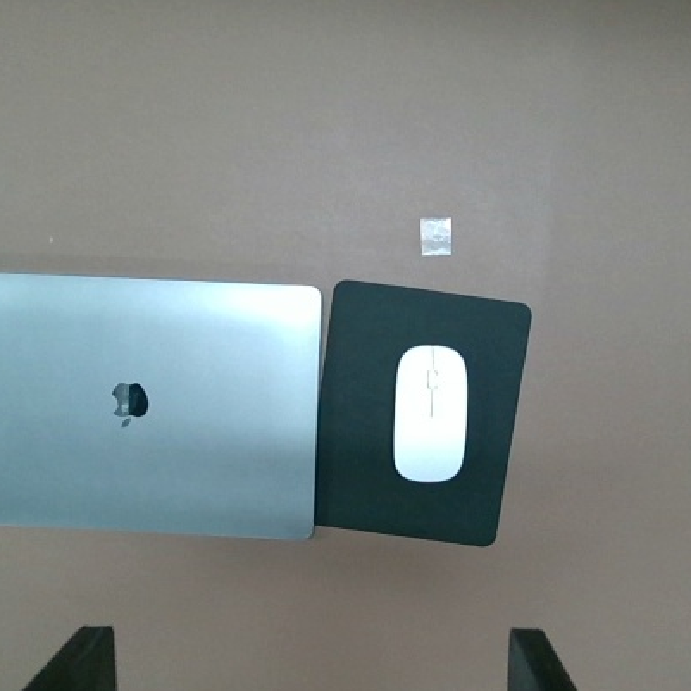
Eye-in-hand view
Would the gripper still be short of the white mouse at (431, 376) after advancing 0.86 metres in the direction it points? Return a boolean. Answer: False
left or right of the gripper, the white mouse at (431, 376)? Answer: It's right for the white mouse at (431, 376).
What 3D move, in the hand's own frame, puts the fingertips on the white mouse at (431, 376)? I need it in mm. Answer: It's 72 millimetres to the right, 41 millimetres up and 388 millimetres forward in the gripper's frame.
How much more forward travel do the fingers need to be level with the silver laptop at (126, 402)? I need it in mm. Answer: The silver laptop at (126, 402) is 385 millimetres ahead.
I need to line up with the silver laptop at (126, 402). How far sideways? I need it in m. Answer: Approximately 0.177 metres to the left.
